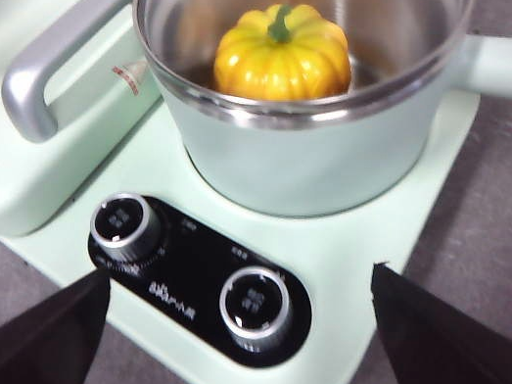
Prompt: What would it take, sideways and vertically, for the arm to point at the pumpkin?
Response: Move 0.9 inches right and 1.9 inches up.

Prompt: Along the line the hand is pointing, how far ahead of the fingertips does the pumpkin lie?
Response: Estimated 5.5 inches.

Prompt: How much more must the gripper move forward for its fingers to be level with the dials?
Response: 2.8 inches or so.

